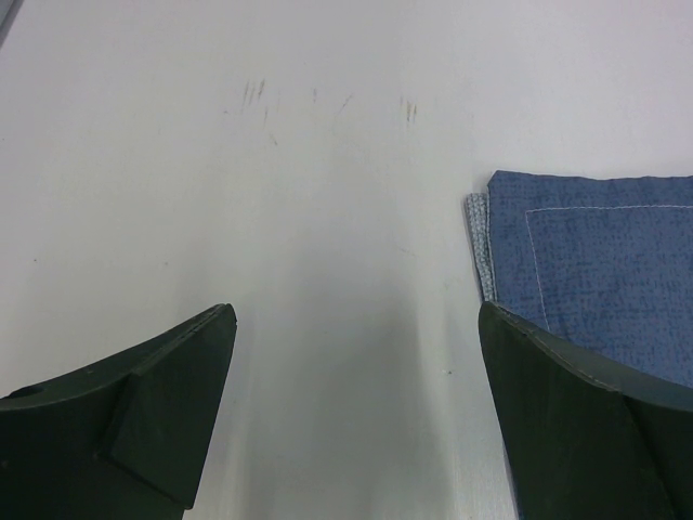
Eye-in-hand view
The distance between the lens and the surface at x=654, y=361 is 18 cm.
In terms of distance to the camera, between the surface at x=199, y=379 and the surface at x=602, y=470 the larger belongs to the surface at x=199, y=379.
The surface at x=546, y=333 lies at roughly 11 cm from the camera.
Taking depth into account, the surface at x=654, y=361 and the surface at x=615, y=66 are 18 cm apart.
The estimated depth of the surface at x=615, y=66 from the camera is 26 cm.
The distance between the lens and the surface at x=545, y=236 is 21 cm.
